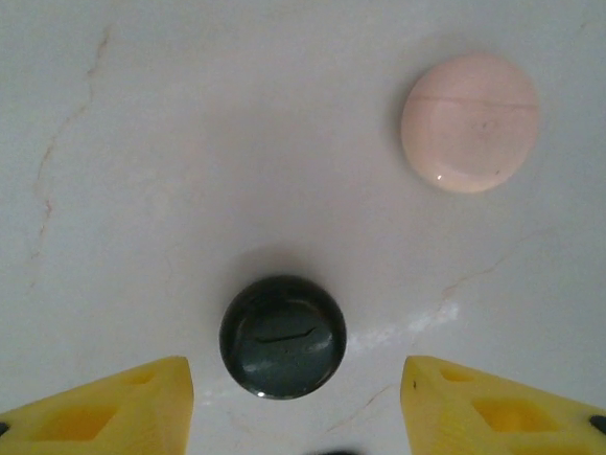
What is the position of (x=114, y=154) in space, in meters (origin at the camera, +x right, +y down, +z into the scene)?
(-0.069, -0.027, 0.148)

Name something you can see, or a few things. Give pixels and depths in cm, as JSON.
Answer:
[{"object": "black puck", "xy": [282, 336], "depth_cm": 15.0}, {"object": "pink puck", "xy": [469, 122], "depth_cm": 14.2}]

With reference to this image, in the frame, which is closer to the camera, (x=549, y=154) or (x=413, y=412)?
(x=413, y=412)

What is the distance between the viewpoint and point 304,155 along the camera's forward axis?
6.20 inches

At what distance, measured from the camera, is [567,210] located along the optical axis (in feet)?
0.584

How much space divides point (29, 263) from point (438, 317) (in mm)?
167

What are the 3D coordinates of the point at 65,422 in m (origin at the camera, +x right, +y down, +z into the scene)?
(-0.039, 0.032, 0.066)

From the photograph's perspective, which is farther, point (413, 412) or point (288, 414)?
point (288, 414)

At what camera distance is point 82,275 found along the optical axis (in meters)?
0.156

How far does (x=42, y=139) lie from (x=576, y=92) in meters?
0.207

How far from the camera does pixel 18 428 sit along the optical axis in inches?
2.37

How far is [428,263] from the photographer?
0.572ft

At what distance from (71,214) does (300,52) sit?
0.104 m

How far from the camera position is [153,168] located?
0.151m

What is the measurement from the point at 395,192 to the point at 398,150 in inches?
0.67

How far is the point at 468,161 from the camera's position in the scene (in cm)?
14.6

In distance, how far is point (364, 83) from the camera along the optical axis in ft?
0.508
